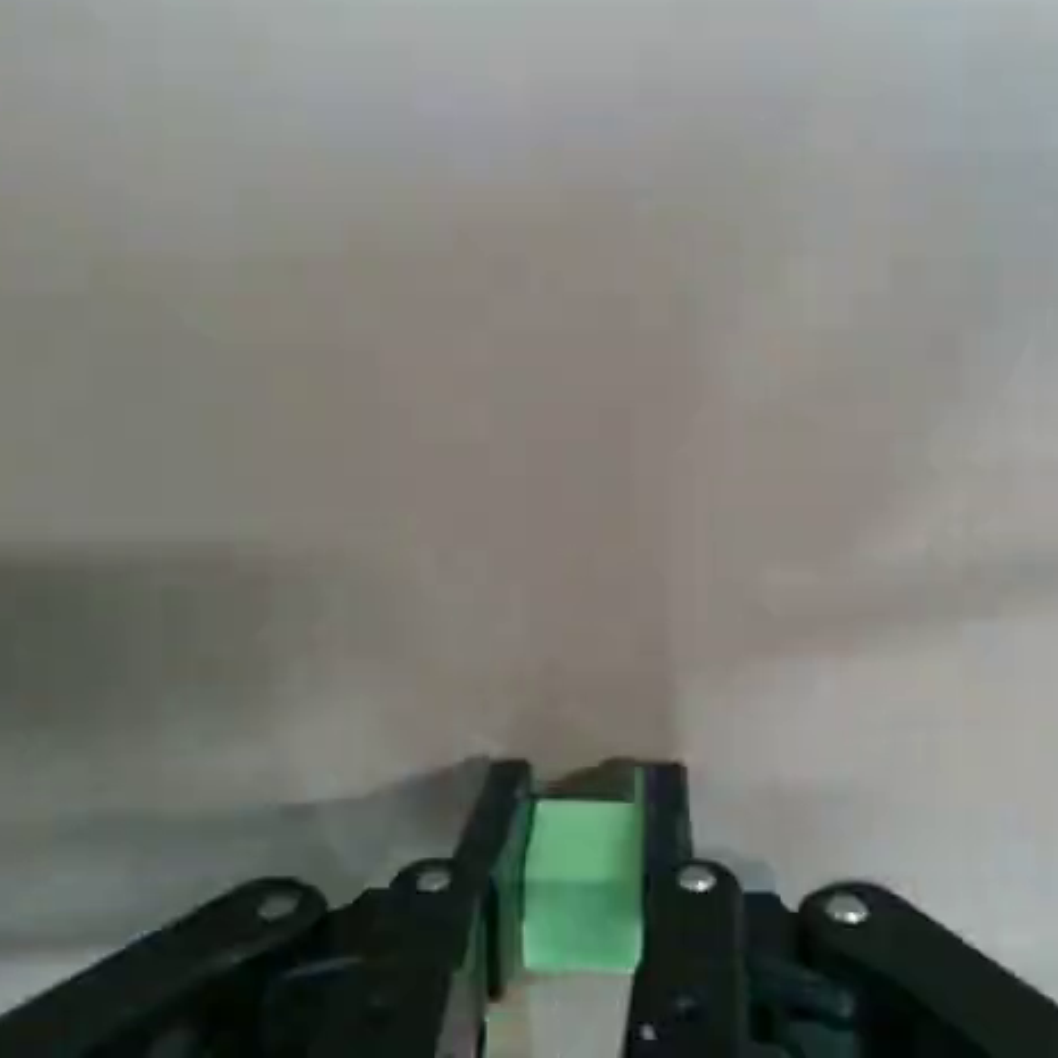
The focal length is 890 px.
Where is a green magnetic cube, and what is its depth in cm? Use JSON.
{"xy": [585, 854], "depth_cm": 13.5}
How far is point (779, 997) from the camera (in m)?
0.099
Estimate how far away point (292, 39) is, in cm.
12.3
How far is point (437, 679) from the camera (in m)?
0.156
